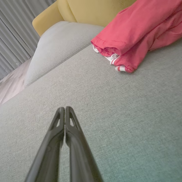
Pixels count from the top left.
Q1. Along the viewing direction, how far away is the point at x=174, y=139?
A1. The camera is 139 millimeters from the point at x=174, y=139.

Q2. Tell me the distance from the camera to the point at x=177, y=110.
A2. 158 millimeters, roughly.

Q3. Tell me the distance between the point at x=138, y=97 and the point at x=0, y=54.
A3. Estimated: 4074 millimeters.

